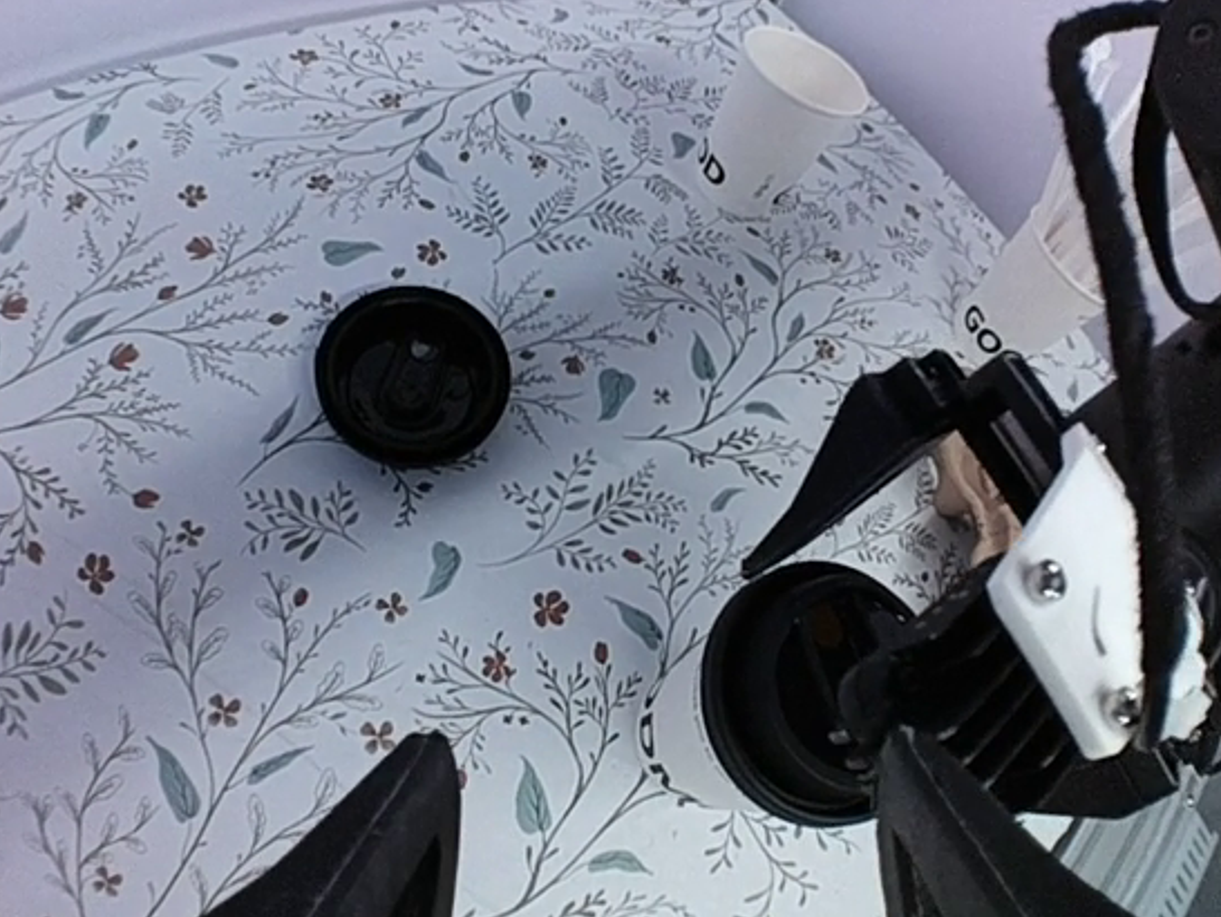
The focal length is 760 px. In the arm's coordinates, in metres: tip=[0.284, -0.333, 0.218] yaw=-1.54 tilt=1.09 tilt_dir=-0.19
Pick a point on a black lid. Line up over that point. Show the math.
Black lid: pixel (412, 365)
Where the gripper would land: (458, 811)
Error right in the picture ≈ -0.047 m
Error up in the picture ≈ 0.194 m
Picture right, in the arm's axes = (cos(yaw), sin(yaw)) = (cos(-1.54), sin(-1.54)) = (0.031, -1.000)
Picture up, in the arm's axes = (-sin(yaw), cos(yaw)) = (1.000, 0.031)
Move = error right × picture right + error up × picture up = -0.047 × (0.031, -1.000) + 0.194 × (1.000, 0.031) = (0.193, 0.053) m
Goal = tip + move = (0.284, -0.333) + (0.193, 0.053) = (0.477, -0.280) m
Length of the move = √(0.193² + 0.053²) = 0.200 m
Lined up already (within 0.02 m)? 0.200 ≥ 0.02, so no
